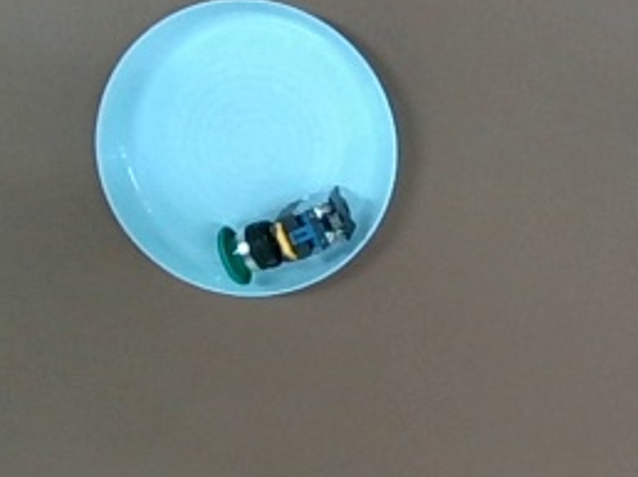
What is the distance between the camera and point column 129, row 156 in inches?

Roughly 24.7in from the viewpoint.

distance from camera to point column 453, row 460 in inches?

About 25.3in from the camera.

depth of point column 82, row 65
(Unit: inches)

Somewhere near 24.6in.

Point column 72, row 129 and point column 226, row 253: distance in inches?

Somewhere around 5.1in.

What is the distance between the camera and point column 433, row 142 in inches?

Roughly 23.4in from the viewpoint.

